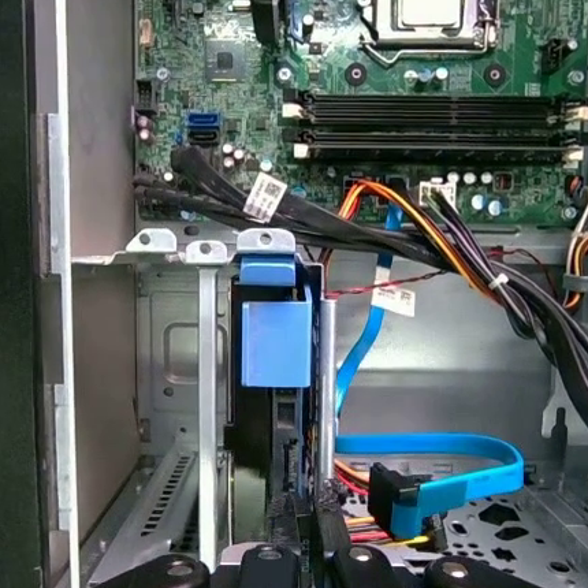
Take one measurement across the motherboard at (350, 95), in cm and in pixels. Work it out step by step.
True size ≈ 23.6 cm
Edges: (136, 93), (584, 98)
Size in the image = √((584 - 136)² + (98 - 93)²) = 448 px
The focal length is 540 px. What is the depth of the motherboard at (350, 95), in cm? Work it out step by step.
Depth = focal length × true size / size in the image = 540 × 23.6 / 448 = 28.4 cm
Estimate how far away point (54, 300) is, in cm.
15.4
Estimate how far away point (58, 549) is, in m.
0.161
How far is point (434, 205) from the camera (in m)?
0.267
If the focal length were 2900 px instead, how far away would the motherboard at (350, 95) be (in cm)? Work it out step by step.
Depth = focal length × true size / size in the image = 2900 × 23.6 / 448 = 152.8 cm
